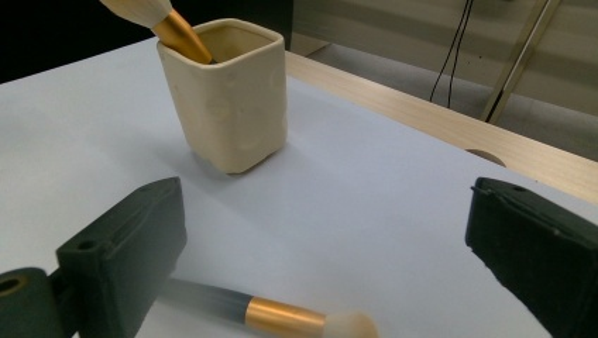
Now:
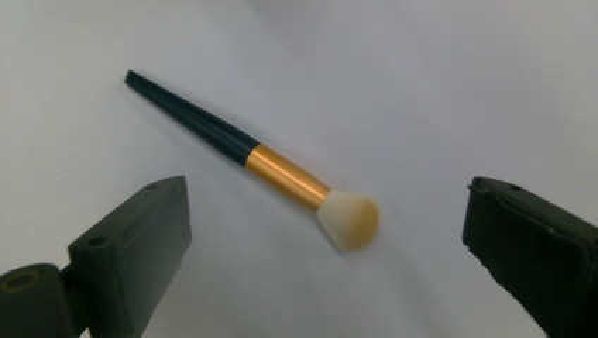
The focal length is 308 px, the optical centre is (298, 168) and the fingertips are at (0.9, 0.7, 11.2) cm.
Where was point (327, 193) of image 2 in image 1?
[325, 318]
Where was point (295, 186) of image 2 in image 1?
[294, 322]
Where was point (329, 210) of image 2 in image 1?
[330, 329]
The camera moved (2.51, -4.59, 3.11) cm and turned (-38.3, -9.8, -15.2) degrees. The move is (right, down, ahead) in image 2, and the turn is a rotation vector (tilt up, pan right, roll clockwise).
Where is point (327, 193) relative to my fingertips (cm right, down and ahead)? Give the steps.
Match in image 1: (325, 318)
Lens distortion: small
Corrected for the turn = (325, 318) rotated by (38.3, 9.8, 15.2) degrees = (365, 112)
Shift in y = 112 - 193 = -81 px
Pixels from centre = 112 - 168 = -56 px
Depth = (focal length · move down - pixels from centre · move ahead) / shift = (308 · (-4.59) - (-56) · 3.11) / (-81) = (-1413.72 - (-174.16)) / (-81) = -1239.56 / (-81) = 15.3 cm
Right of the camera = (x - centre x) · depth / focal length = (327 - 298) · 15.3 / 308 = 1.4 cm
Down from the camera = (y - centre y) · depth / focal length = (193 - 168) · 15.3 / 308 = 1.2 cm
Offset = (right, down, depth) - fingertips = (1.4, 1.2, 15.3) - (0.9, 0.7, 11.2) = (0.5, 0.5, 4.1) cm
Between the fingers? no
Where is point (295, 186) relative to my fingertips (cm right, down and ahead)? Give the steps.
Match in image 1: (294, 322)
Lens distortion: small
Corrected for the turn = (294, 322) rotated by (38.3, 9.8, 15.2) degrees = (336, 107)
Shift in y = 107 - 186 = -79 px
Pixels from centre = 107 - 168 = -61 px
Depth = (focal length · move down - pixels from centre · move ahead) / shift = (308 · (-4.59) - (-61) · 3.11) / (-79) = (-1413.72 - (-189.71)) / (-79) = -1224.01 / (-79) = 15.5 cm
Right of the camera = (x - centre x) · depth / focal length = (295 - 298) · 15.5 / 308 = -0.2 cm
Down from the camera = (y - centre y) · depth / focal length = (186 - 168) · 15.5 / 308 = 0.9 cm
Offset = (right, down, depth) - fingertips = (-0.2, 0.9, 15.5) - (0.9, 0.7, 11.2) = (-1.1, 0.2, 4.3) cm
Between the fingers? no
